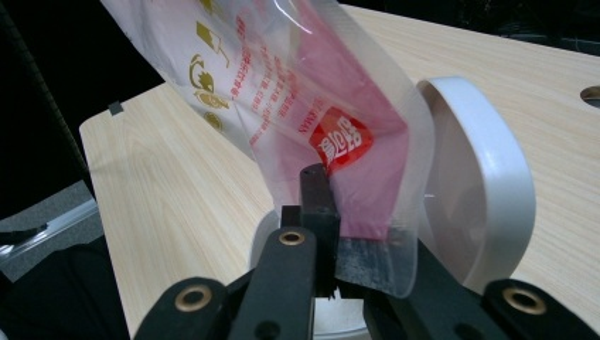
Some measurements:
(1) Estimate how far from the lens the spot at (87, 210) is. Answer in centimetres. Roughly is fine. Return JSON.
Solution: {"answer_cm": 127}
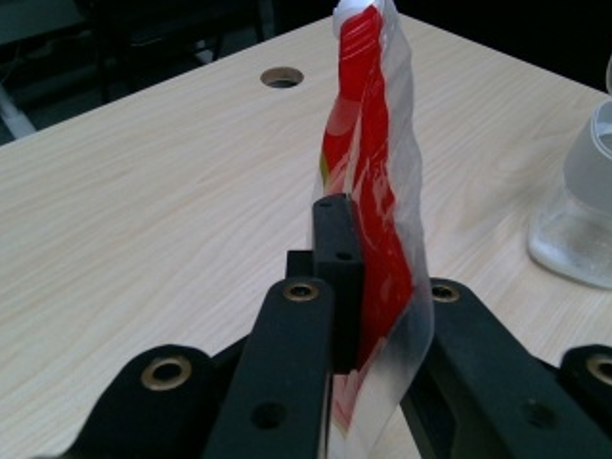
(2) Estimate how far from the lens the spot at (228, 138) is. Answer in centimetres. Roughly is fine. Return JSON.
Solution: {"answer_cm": 40}
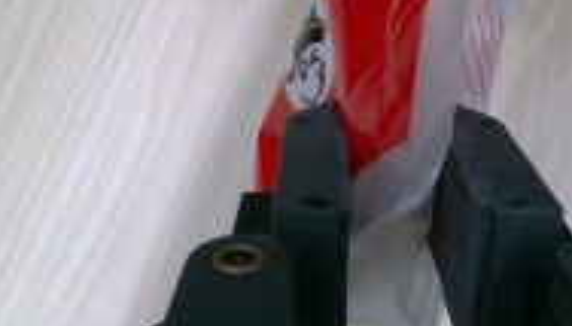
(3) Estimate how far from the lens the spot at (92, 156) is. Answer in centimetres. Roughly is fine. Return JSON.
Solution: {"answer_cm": 34}
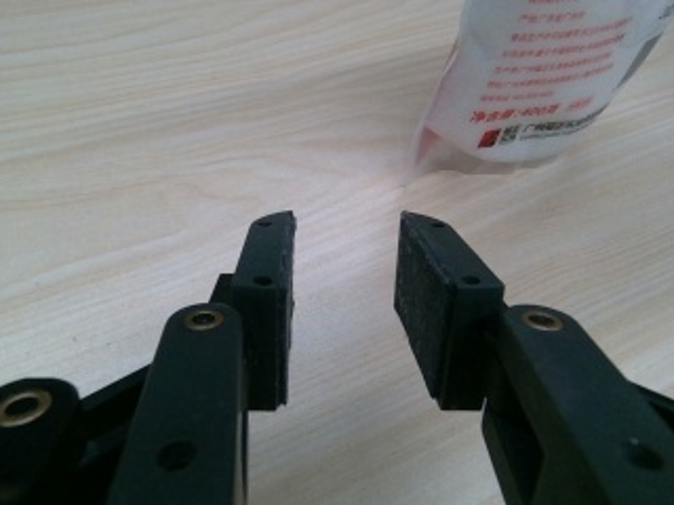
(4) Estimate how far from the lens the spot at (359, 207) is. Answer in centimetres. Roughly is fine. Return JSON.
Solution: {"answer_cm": 19}
